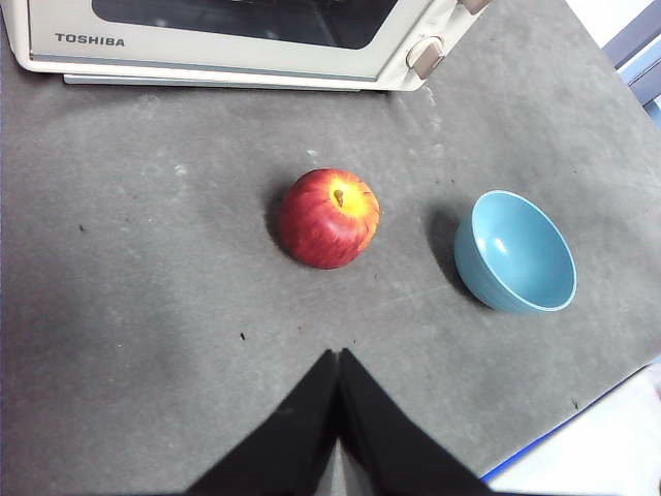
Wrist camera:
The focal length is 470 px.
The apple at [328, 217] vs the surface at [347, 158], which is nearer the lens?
apple at [328, 217]

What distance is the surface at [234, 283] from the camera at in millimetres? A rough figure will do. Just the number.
338

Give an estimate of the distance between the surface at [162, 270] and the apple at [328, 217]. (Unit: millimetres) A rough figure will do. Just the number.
118

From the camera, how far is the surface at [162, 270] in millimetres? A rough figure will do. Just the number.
317

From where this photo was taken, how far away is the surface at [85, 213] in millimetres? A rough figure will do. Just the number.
310

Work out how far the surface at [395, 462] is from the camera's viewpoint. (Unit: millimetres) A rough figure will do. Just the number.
71

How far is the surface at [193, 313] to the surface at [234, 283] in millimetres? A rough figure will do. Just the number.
38

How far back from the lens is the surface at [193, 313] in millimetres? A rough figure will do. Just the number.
313

